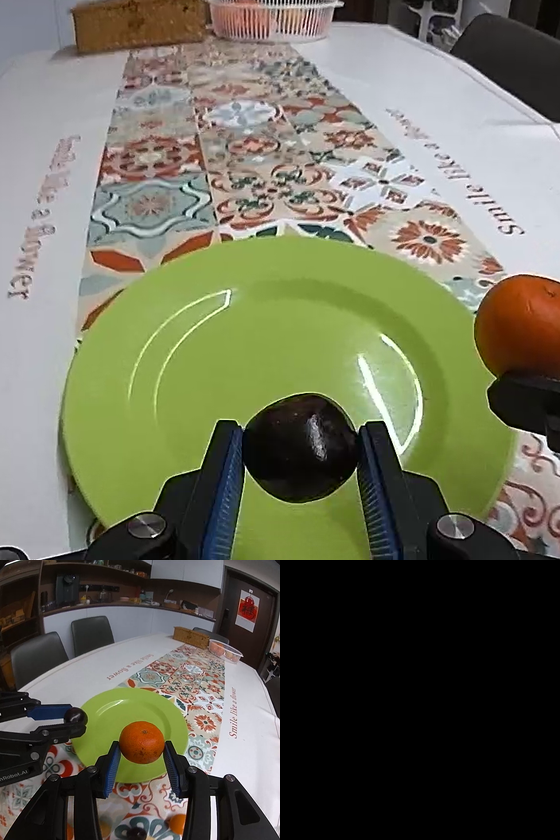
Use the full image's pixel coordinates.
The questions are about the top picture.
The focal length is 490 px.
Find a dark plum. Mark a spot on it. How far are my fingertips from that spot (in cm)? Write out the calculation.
Where the fingertips would meet: at (298, 437), depth ≈ 13.1 cm
Dark plum: at (301, 459), depth ≈ 10.7 cm
Ahead = object depth - fingertip depth = 10.7 - 13.1 = -2.4 cm
Right of the fingertips ≈ 0.1 cm
Down from the fingertips ≈ -0.1 cm
Straight-line distance = sqrt(ahead^2 + right^2 + down^2) = sqrt((-2.4)^2 + 0.1^2 + (-0.1)^2) = 2.4 cm
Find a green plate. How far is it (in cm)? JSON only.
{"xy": [178, 360], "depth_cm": 24.8}
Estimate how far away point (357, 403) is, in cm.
23.7
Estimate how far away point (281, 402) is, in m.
0.119
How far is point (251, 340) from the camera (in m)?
0.262
